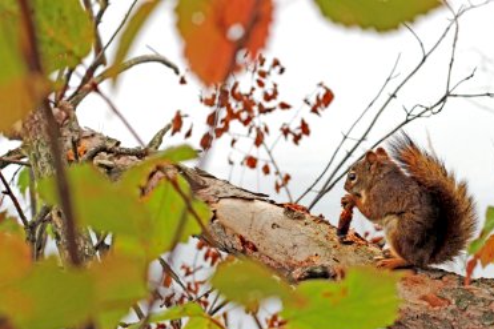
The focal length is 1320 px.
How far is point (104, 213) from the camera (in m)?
0.69
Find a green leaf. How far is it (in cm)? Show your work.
Pixel: (345, 304)
Edge pixels: (282, 316), (397, 295)
Size in the image = sqrt((397 - 282)^2 + (316 - 295)^2) = 117 px
Actual size: about 6.5 cm
Distance = focal length * actual size / size in the image = 1320 * 6.5 / 117 = 73.3 cm
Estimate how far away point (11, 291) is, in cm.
67.4
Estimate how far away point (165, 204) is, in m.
0.74
